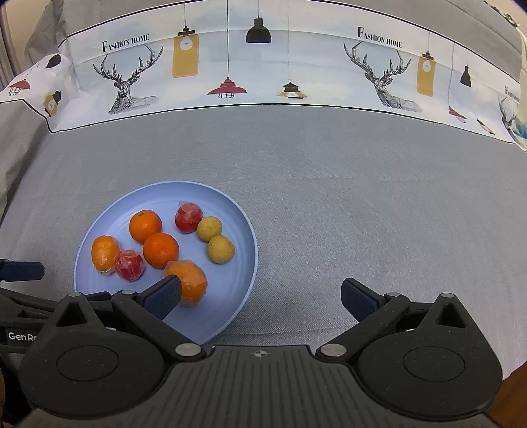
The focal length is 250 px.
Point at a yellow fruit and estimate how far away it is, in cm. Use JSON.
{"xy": [209, 227], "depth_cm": 24.3}
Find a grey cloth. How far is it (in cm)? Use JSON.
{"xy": [418, 208], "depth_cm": 28.5}
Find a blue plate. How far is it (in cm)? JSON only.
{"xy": [231, 281], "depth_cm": 22.6}
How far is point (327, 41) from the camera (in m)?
0.44
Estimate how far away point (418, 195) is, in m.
0.30
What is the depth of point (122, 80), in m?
0.46
